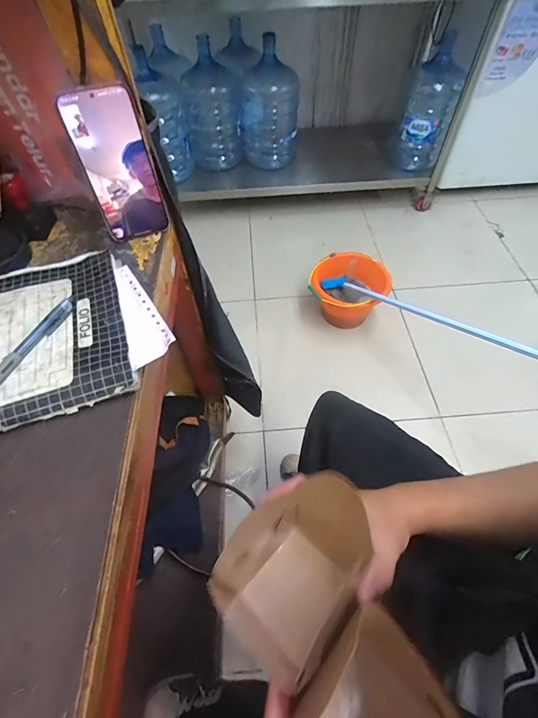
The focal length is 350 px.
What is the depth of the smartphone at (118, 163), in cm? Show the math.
Edges: (87, 87), (137, 236)
Physical size across the view ≈ 18.9 cm
Size in the image = √((137 - 87)² + (236 - 87)²) = 157 px
Distance = focal length × physical size / size in the image = 350 × 18.9 / 157 = 42.1 cm
